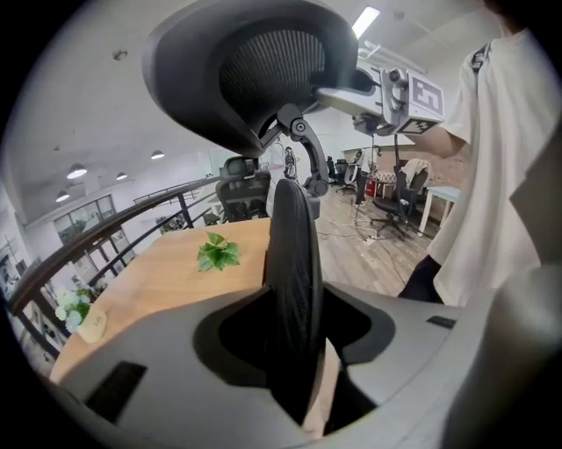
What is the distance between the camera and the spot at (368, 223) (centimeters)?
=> 208.1 cm
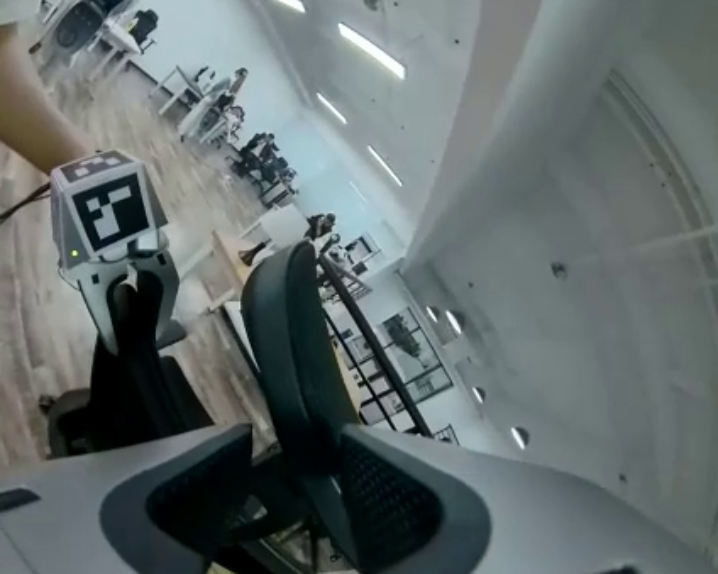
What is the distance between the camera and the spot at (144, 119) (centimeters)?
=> 244.5 cm
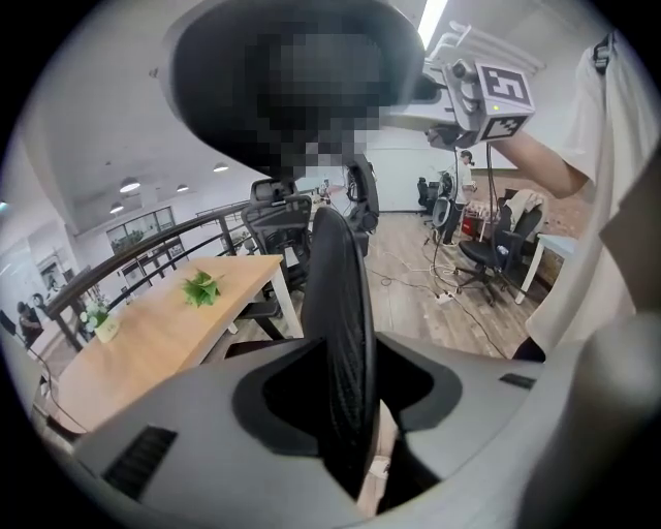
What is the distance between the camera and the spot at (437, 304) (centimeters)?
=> 130.6 cm
